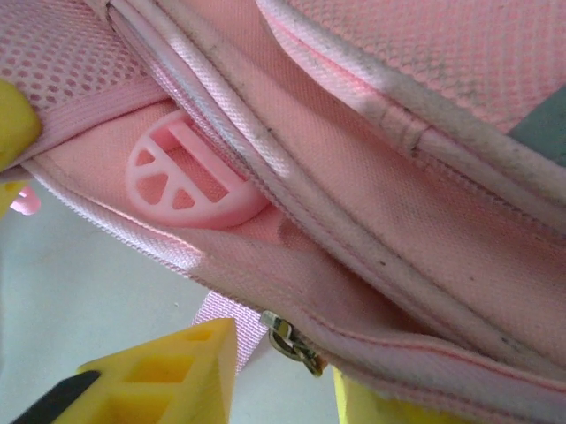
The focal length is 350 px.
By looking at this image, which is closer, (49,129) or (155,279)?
(49,129)

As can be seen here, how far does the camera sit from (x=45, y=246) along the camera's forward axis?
0.21m

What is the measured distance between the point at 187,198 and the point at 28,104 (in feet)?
0.16

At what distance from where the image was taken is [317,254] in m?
0.08

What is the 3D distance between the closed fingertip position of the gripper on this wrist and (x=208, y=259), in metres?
0.04

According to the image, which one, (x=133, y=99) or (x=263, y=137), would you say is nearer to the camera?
(x=263, y=137)

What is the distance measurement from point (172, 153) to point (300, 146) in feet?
0.12

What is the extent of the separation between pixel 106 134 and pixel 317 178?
0.200 ft

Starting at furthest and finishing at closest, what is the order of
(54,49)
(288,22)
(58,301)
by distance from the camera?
(58,301)
(54,49)
(288,22)

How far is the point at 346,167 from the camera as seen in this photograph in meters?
0.07

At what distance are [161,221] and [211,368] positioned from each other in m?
0.04

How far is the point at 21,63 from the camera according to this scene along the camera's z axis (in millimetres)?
92

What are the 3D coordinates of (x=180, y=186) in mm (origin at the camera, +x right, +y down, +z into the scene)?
(-25, -6, 85)

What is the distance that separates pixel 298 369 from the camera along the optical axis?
15.4 cm

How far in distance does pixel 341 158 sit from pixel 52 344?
0.20 meters

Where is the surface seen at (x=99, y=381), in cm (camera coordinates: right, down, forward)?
(-3.3, 3.0, 6.2)

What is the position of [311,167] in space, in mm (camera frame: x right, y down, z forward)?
(6, -9, 73)

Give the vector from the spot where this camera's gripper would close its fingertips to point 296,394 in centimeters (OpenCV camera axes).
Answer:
(0.5, 4.7, 5.8)

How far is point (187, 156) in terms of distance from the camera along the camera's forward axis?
0.09 meters

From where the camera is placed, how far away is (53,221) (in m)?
0.21

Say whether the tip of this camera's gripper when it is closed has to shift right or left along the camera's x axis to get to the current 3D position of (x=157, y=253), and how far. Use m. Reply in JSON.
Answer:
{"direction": "left", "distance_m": 0.029}

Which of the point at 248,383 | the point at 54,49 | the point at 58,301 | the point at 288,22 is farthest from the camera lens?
the point at 58,301

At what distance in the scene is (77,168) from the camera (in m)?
0.09

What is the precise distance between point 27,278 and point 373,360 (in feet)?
0.74

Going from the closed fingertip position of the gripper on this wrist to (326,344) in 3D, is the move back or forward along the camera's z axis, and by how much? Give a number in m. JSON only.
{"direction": "back", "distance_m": 0.031}

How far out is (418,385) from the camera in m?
0.06

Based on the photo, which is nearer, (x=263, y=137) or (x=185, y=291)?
(x=263, y=137)
